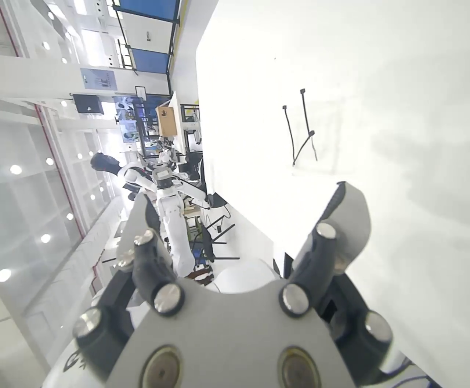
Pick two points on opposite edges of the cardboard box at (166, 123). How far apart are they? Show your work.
Real size ≈ 28.7 cm
Edge pixels: (164, 106), (168, 136)
Size in pixels = sqrt((168 - 164)^2 + (136 - 106)^2) = 30 px
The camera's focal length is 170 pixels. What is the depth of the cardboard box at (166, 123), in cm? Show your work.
Depth = focal length * real size / size in pixels = 170 * 28.7 / 30 = 162.6 cm
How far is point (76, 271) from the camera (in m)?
4.05
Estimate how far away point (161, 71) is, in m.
4.05
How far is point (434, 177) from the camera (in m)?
0.14
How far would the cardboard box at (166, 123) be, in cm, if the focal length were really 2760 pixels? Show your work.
Depth = focal length * real size / size in pixels = 2760 * 28.7 / 30 = 2640.4 cm
